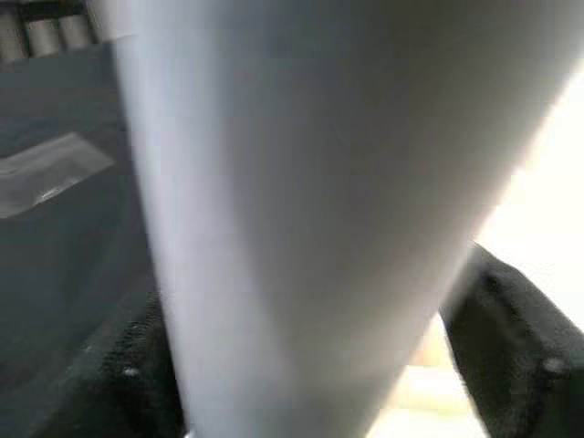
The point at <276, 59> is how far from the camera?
Approximately 44 mm.
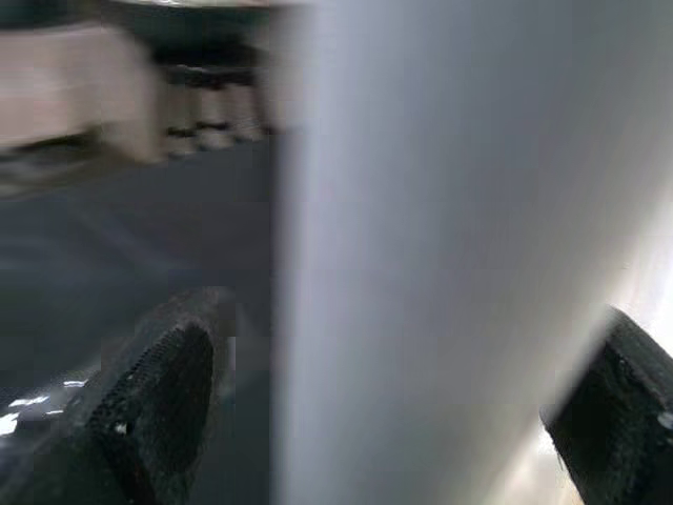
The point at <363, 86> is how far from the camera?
Approximately 60 mm.
